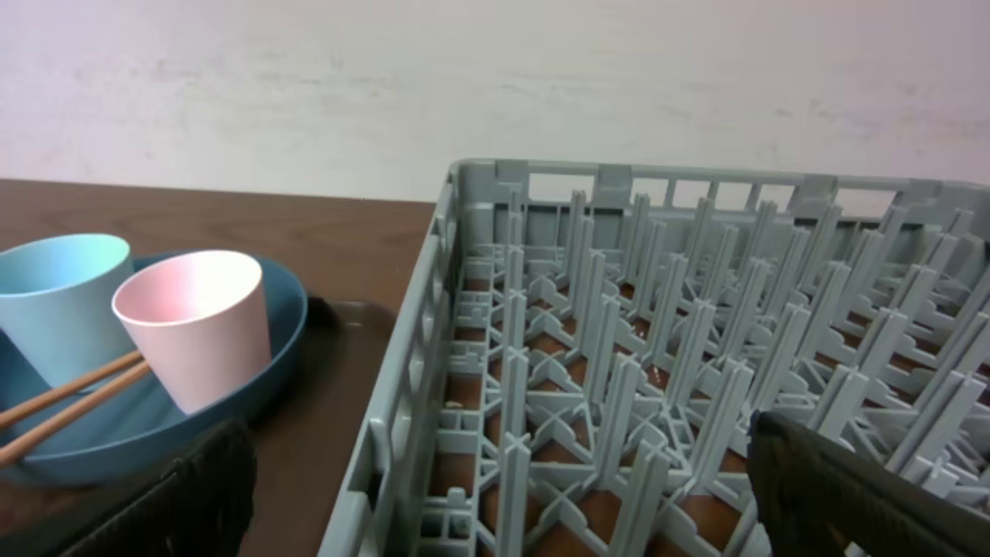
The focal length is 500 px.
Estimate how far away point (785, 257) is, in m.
0.39
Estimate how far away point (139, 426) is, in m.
0.30
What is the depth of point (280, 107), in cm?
56.8
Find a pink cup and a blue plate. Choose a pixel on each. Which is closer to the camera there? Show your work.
Pink cup: pixel (208, 361), depth ≈ 27.2 cm
Blue plate: pixel (109, 446), depth ≈ 23.3 cm
Compare the depths: 23.3 < 27.2
Closer to the camera: blue plate
